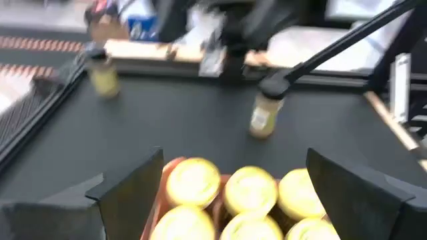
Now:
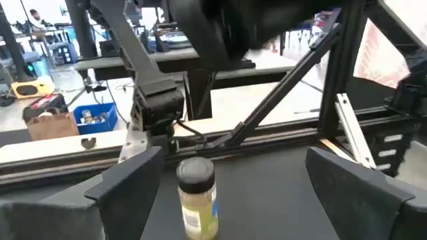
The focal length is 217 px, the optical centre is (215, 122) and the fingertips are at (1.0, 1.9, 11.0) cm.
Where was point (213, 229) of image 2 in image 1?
[271, 129]
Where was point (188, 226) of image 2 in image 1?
[255, 122]
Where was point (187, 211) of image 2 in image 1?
[259, 112]
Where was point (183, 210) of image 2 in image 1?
[254, 112]
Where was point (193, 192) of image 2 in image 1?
[270, 99]
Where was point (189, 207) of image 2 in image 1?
[261, 109]
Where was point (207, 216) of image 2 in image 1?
[272, 118]
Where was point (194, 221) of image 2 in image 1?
[261, 119]
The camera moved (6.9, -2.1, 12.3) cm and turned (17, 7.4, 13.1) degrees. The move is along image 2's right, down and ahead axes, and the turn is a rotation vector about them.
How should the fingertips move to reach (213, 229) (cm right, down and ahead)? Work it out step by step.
Same point in image 1: (271, 129)
Lens distortion: small
Without the rotation = (271, 129) rotated by (-17, -7.4, -13.1) degrees = (251, 184)
Shift in y = 184 - 229 = -45 px
Pixels from centre = 184 - 122 = 62 px
Depth = (focal length × move down - pixels from centre × move ahead) / shift = (217 × (-2.1) - 62 × 12.3) / (-45) = (-455.7 - 762.6) / (-45) = -1218.3 / (-45) = 27.1 cm
Right of the camera = (x - centre x) × depth / focal length = (213 - 215) × 27.1 / 217 = -0.2 cm
Down from the camera = (y - centre y) × depth / focal length = (229 - 122) × 27.1 / 217 = 13.4 cm
Offset = (right, down, depth) - fingertips = (-0.2, 13.4, 27.1) - (1.0, 1.9, 11.0) = (-1.2, 11.5, 16.1) cm
Between the fingers? no
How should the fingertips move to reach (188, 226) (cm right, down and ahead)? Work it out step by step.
Same point in image 1: (255, 122)
Lens distortion: small
Without the rotation = (255, 122) rotated by (-17, -7.4, -13.1) degrees = (234, 181)
Shift in x = 234 - 188 = 46 px
Pixels from centre = 234 - 215 = 19 px
Depth = (focal length × move right - pixels from centre × move ahead) / shift = (217 × 6.9 - 19 × 12.3) / 46 = (1497.3 - 233.7) / 46 = 1263.6 / 46 = 27.5 cm
Right of the camera = (x - centre x) × depth / focal length = (188 - 215) × 27.5 / 217 = -3.4 cm
Down from the camera = (y - centre y) × depth / focal length = (226 - 122) × 27.5 / 217 = 13.2 cm
Offset = (right, down, depth) - fingertips = (-3.4, 13.2, 27.5) - (1.0, 1.9, 11.0) = (-4.4, 11.3, 16.5) cm
Between the fingers? no
